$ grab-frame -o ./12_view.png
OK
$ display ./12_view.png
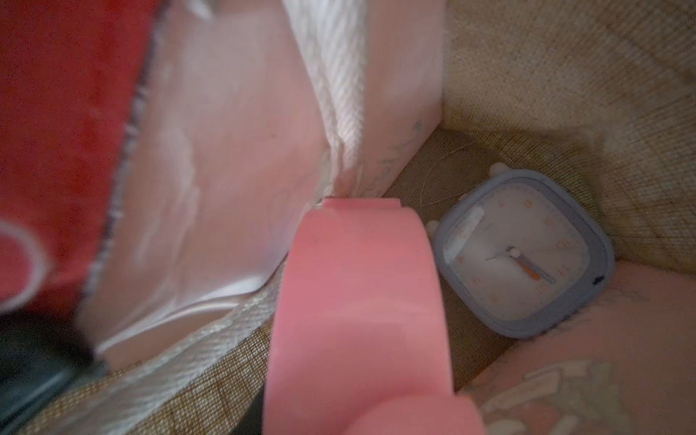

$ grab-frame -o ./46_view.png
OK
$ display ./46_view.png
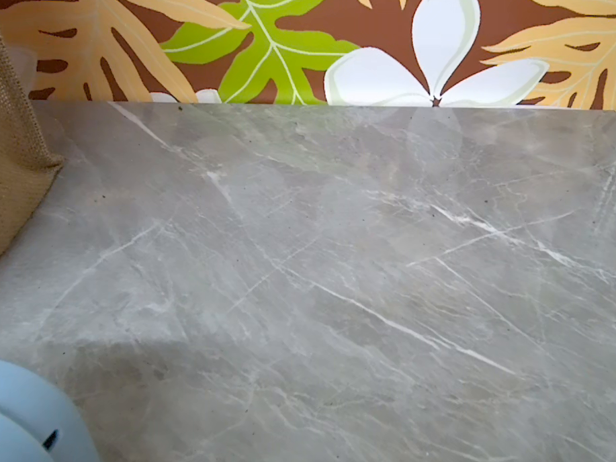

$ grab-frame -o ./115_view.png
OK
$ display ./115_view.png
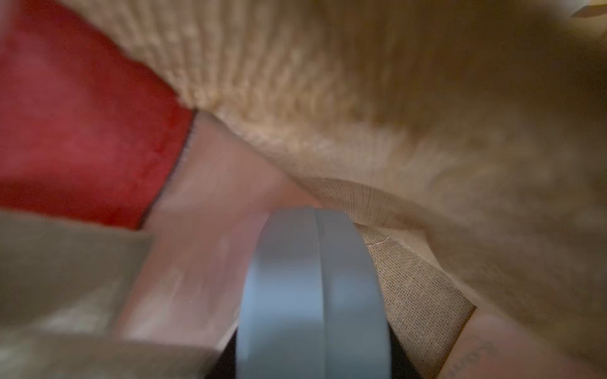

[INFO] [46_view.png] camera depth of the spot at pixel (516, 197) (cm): 32.0
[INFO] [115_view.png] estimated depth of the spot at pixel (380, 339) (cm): 6.1
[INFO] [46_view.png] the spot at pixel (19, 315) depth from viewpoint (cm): 28.2
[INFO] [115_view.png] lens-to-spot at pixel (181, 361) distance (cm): 6.5
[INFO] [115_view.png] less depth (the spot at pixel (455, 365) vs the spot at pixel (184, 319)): spot at pixel (184, 319)
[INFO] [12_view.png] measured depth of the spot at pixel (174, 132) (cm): 4.7
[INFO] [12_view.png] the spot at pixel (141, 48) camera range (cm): 4.1
